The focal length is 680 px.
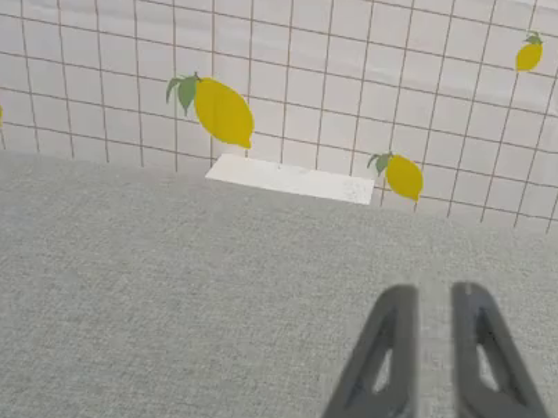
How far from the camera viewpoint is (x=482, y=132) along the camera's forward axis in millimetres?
886

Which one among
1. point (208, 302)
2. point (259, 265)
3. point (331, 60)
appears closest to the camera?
point (208, 302)

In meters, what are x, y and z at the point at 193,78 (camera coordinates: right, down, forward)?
(-0.109, -0.172, 0.942)

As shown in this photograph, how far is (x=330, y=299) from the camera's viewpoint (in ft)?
1.062

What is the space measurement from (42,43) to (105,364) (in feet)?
2.542

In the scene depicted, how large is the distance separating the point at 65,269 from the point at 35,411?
9.5 cm

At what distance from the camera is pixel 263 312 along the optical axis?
312 millimetres

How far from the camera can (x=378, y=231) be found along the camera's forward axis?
0.398m

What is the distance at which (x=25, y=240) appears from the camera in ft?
1.198

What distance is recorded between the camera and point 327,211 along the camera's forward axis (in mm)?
417

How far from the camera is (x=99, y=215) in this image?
1.291 ft

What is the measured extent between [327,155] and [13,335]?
0.691 metres

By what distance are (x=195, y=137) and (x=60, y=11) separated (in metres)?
0.224

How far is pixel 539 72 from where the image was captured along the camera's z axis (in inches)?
32.82

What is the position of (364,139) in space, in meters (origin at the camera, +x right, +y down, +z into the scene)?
(0.117, -0.096, 0.927)

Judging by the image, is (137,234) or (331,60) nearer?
(137,234)

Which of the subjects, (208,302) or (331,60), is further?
(331,60)

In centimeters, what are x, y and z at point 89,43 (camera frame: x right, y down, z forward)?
(-23.9, -21.3, 94.9)

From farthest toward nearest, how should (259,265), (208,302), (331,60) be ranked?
(331,60), (259,265), (208,302)

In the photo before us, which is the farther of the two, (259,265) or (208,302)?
(259,265)

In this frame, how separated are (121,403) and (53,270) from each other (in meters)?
0.101

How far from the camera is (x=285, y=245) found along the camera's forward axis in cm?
37.1

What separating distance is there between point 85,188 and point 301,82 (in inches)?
20.83
